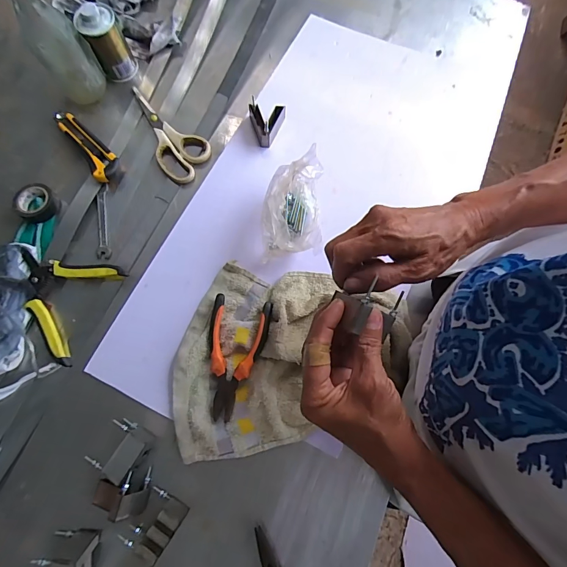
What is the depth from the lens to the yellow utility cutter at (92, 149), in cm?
53.4
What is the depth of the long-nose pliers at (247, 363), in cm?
45.6
